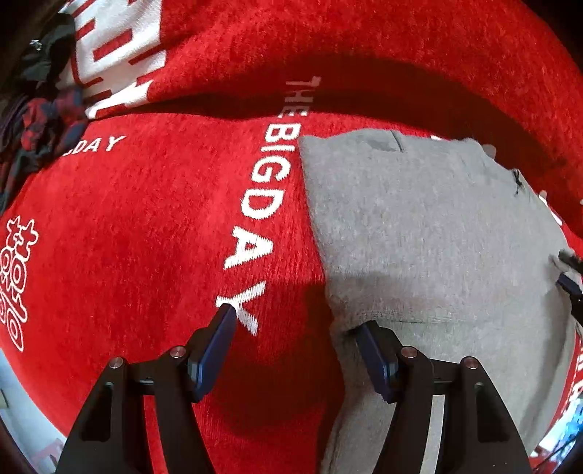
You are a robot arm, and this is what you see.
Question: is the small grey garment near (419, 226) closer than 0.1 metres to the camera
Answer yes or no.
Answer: No

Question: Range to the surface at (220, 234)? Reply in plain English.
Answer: Looks like 0.174 metres.

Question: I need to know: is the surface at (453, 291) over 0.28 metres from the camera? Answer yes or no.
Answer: No

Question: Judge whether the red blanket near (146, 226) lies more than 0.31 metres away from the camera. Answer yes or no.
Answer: No

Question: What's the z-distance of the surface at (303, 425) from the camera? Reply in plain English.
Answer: Roughly 0.112 metres from the viewpoint.

